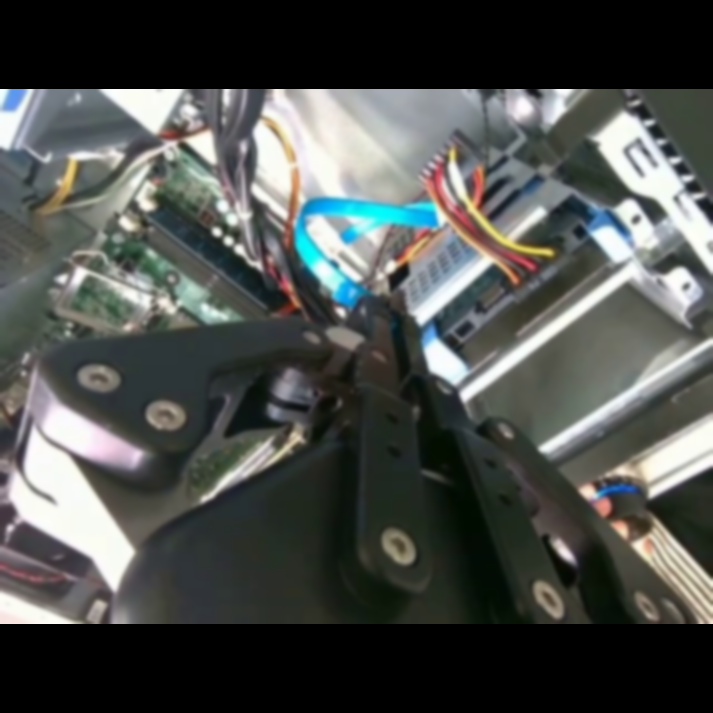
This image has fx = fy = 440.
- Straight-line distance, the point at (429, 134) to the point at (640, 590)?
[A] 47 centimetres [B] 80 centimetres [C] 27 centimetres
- [C] 27 centimetres
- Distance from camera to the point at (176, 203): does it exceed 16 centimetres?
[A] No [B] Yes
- [B] Yes
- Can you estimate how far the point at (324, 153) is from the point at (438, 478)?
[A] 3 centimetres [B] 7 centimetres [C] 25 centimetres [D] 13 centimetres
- [C] 25 centimetres
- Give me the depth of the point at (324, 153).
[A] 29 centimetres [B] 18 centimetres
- [A] 29 centimetres
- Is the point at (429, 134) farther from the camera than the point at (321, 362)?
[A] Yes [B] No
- [A] Yes
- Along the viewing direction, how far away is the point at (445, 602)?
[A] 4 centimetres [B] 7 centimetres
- [B] 7 centimetres
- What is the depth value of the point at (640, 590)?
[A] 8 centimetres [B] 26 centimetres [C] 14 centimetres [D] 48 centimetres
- [A] 8 centimetres
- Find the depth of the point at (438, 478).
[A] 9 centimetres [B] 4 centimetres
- [A] 9 centimetres
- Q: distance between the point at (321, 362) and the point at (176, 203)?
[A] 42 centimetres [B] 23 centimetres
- [B] 23 centimetres
